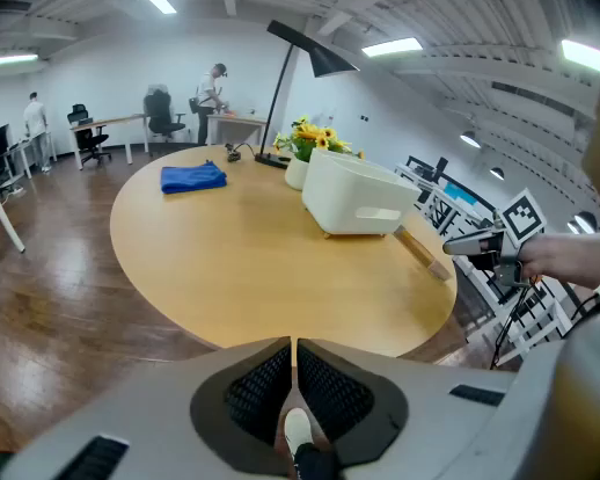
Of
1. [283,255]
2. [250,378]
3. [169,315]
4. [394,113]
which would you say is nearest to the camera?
[250,378]

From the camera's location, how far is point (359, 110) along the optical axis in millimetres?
3168

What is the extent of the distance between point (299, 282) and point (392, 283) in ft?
0.545

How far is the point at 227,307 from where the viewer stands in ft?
0.599

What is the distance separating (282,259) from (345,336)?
0.139 metres

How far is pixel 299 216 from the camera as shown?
370 mm

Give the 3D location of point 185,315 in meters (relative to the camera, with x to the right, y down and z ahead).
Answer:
(-0.123, 0.082, 0.159)

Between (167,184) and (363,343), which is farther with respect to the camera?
(167,184)

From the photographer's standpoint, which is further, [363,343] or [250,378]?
[363,343]

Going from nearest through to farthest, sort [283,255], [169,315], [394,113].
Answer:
[169,315] < [283,255] < [394,113]

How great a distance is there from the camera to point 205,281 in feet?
0.652

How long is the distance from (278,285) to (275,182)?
34.9 cm

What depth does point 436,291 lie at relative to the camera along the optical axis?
11.26 inches

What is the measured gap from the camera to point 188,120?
8.606 feet

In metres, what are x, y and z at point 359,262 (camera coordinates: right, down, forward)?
(0.106, 0.040, 0.299)

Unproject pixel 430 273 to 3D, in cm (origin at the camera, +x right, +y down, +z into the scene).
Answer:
(28.9, 7.1, 33.2)

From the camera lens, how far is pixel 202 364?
0.061m

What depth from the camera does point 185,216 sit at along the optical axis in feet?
0.904

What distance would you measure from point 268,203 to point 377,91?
4.333 metres

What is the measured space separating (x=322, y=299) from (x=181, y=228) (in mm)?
244

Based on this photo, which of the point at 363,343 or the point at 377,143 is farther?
the point at 377,143

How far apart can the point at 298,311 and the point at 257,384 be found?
14.1cm

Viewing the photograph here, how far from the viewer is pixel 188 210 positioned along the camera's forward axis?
0.290 meters
